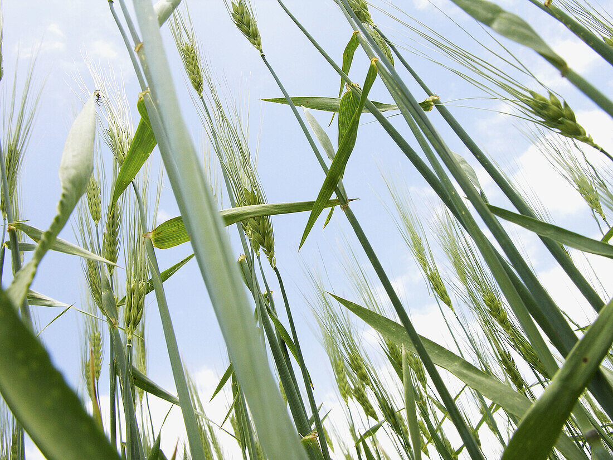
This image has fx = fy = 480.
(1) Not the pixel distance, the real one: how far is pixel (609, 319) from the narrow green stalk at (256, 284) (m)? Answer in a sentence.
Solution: I'd say 0.280m.
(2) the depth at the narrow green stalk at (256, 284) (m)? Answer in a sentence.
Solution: It's about 0.431m away.
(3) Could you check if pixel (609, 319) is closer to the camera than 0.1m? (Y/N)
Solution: N
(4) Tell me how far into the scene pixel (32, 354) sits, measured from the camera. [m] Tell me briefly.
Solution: Approximately 0.144m.
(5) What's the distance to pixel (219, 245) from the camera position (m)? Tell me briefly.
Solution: 0.172m from the camera.
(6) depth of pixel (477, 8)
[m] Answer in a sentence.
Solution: That's 0.254m.
